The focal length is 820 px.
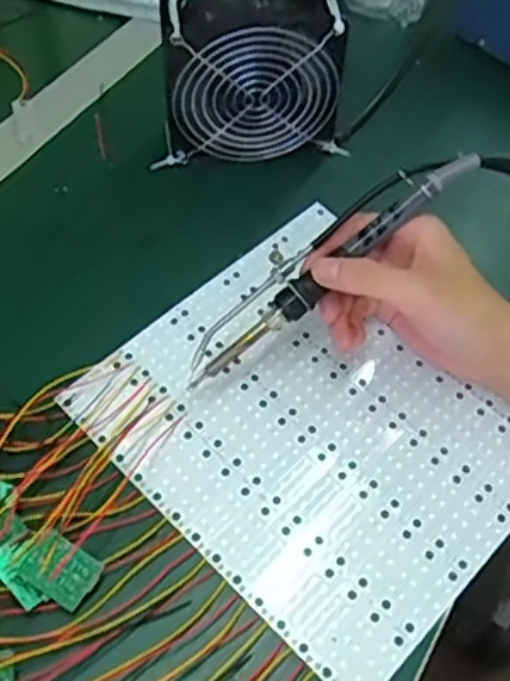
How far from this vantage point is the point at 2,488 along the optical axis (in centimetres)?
44.6

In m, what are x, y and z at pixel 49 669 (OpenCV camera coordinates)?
(-0.098, 0.157, 0.405)

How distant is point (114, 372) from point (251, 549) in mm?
136

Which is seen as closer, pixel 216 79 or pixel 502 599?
pixel 216 79

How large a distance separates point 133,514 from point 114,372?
0.09 metres

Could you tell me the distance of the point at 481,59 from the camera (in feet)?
2.21

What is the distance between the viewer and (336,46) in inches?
20.67

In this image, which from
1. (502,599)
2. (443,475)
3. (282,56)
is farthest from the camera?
(502,599)

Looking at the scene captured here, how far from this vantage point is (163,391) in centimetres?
49.2

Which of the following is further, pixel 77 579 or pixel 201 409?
pixel 201 409

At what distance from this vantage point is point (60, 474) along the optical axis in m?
0.46

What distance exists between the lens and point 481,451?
482 millimetres

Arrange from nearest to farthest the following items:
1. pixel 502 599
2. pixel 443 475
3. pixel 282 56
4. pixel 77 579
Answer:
pixel 77 579, pixel 443 475, pixel 282 56, pixel 502 599

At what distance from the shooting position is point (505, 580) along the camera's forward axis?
1187 mm

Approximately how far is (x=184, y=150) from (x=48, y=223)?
110 millimetres

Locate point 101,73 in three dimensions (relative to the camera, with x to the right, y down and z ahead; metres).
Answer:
(-0.123, -0.214, 0.650)

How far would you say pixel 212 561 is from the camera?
1.451 feet

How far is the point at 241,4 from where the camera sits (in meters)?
0.50

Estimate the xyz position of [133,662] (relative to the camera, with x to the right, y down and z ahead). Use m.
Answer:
(-0.059, 0.158, 0.414)

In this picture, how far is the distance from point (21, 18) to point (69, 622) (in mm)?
532

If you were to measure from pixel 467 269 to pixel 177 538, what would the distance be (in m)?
0.22

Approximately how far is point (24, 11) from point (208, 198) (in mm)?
280

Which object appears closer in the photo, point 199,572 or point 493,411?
point 199,572
